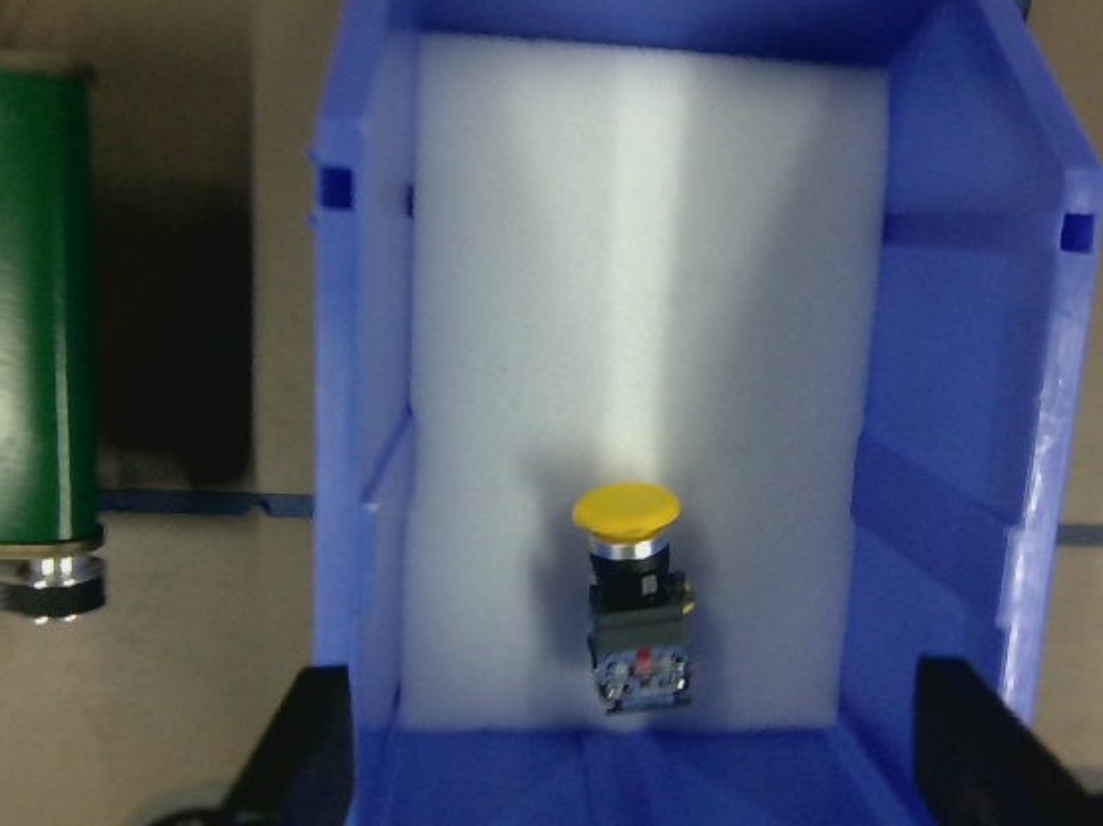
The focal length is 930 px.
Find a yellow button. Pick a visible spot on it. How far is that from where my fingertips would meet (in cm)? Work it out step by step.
Where the fingertips would meet: at (627, 681), depth ~ 16.0 cm
Yellow button: at (620, 512), depth ~ 33.8 cm
Ahead = object depth - fingertip depth = 33.8 - 16.0 = 17.8 cm
Right of the fingertips ~ 1.0 cm
Down from the fingertips ~ 0.2 cm
Total distance = sqrt(ahead**2 + right**2 + down**2) = sqrt(17.8**2 + 1.0**2 + 0.2**2) = 17.8 cm
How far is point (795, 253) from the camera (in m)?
0.348
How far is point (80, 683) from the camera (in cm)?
38.5
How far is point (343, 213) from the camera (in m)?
0.226
